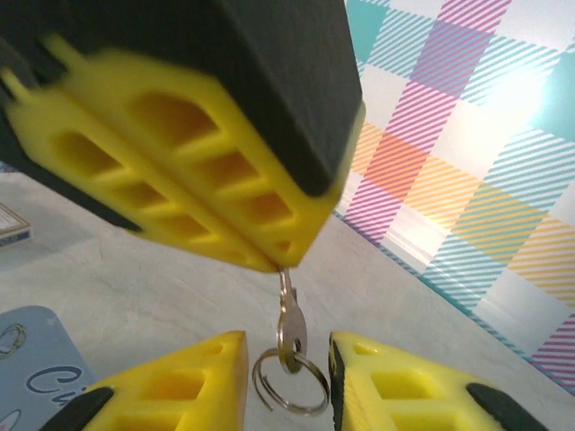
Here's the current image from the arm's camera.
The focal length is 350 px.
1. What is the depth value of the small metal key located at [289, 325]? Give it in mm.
88 mm
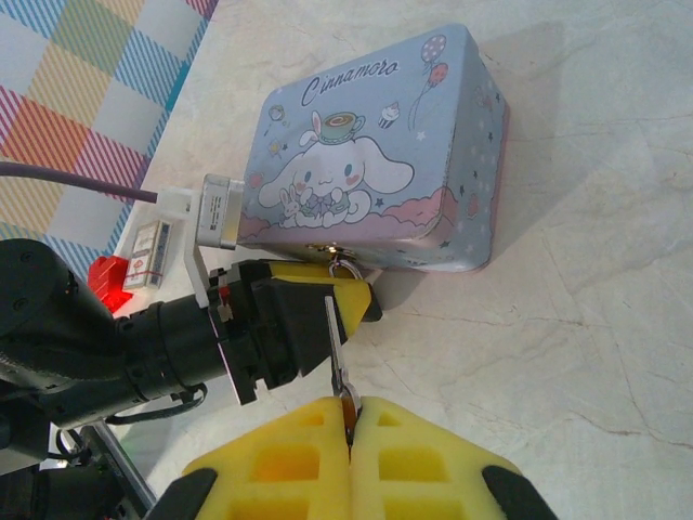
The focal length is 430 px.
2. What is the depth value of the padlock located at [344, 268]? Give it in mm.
297 mm
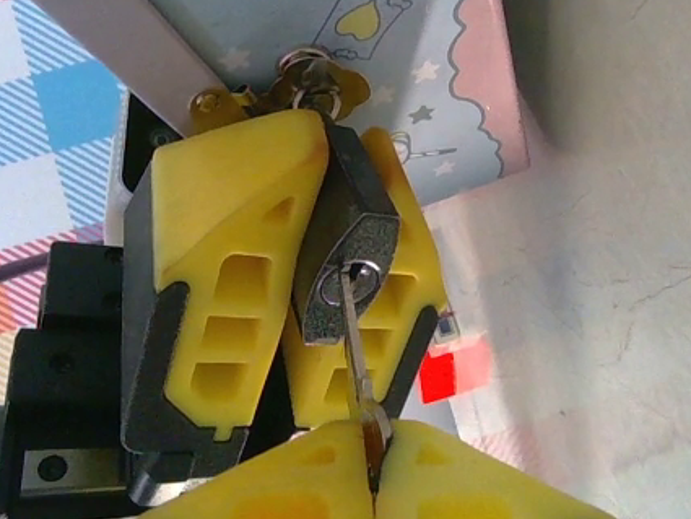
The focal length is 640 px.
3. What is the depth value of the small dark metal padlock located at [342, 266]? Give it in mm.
113 mm
